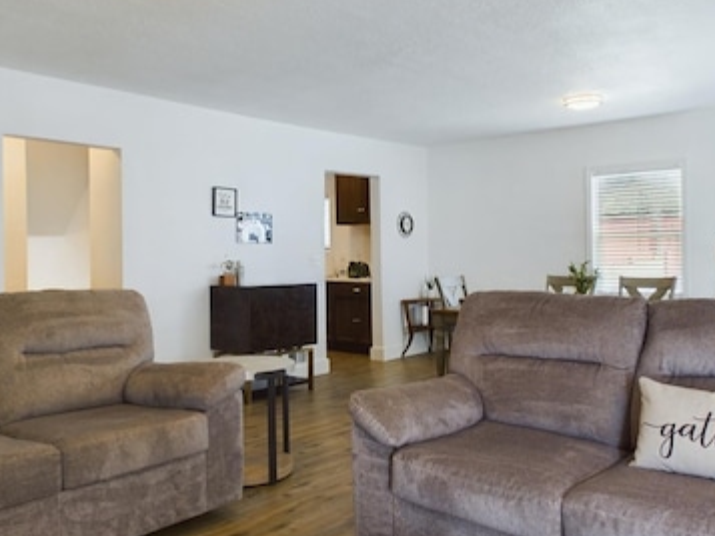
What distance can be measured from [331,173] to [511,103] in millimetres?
2173

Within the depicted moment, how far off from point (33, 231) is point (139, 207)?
195 centimetres

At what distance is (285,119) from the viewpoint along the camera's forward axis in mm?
6186

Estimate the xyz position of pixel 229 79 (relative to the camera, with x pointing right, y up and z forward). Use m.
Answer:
(-0.91, 1.35, 4.71)

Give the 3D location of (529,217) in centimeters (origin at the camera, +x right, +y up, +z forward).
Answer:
(186, 57, 743)

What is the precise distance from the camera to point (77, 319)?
10.8 feet

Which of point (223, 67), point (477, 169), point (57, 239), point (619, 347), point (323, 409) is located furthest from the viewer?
point (477, 169)

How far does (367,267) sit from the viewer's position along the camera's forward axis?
27.2ft

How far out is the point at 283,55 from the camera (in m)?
4.16

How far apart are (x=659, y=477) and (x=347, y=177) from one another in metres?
6.23

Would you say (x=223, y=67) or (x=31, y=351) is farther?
(x=223, y=67)

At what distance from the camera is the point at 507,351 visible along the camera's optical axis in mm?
3053

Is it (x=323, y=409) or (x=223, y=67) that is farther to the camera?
(x=323, y=409)

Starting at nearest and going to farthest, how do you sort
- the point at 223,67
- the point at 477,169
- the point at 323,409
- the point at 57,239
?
the point at 223,67
the point at 323,409
the point at 57,239
the point at 477,169

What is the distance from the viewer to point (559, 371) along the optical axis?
9.41ft

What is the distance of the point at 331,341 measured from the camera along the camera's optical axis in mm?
8388

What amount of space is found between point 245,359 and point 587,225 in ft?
13.7

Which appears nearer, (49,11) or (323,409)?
(49,11)

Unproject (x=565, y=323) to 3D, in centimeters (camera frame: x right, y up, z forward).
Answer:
(87, -22, 292)

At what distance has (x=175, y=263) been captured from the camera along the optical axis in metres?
5.50

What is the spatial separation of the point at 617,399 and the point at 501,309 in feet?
2.14

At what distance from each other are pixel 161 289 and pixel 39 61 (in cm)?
197

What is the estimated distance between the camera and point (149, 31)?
3681 mm
